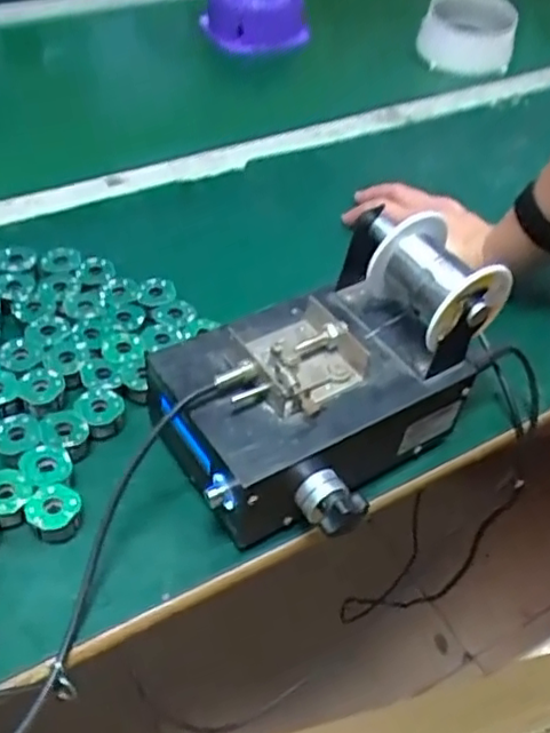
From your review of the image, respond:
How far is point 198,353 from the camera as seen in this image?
44.1 cm

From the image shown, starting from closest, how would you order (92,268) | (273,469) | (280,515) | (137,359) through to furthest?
(273,469) < (280,515) < (137,359) < (92,268)

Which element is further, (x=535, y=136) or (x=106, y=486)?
(x=535, y=136)

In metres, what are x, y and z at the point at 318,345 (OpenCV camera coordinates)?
(0.028, -0.013, 0.447)

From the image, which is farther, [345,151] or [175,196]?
[345,151]

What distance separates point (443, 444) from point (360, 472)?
79 mm

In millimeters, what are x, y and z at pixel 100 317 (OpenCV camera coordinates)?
(-135, -38, 537)

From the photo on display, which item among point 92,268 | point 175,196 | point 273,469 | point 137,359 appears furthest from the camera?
point 175,196

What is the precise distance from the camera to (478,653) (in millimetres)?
1168

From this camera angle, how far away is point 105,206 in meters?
0.678

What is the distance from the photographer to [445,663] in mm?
1162

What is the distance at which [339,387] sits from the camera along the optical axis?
1.413 feet

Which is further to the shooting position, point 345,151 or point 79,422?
point 345,151

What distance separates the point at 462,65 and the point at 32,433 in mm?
784

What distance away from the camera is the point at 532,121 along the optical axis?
85.6 cm

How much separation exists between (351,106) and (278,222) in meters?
0.765

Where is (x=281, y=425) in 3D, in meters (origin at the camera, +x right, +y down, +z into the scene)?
(0.004, 0.035, 0.408)

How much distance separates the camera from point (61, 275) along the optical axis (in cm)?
57.3

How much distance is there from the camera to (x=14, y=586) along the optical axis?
40.2 cm

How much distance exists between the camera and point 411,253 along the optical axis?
0.460m

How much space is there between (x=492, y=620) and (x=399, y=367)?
0.940 m

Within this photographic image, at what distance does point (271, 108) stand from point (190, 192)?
24.93 inches

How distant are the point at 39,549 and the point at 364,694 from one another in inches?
34.44
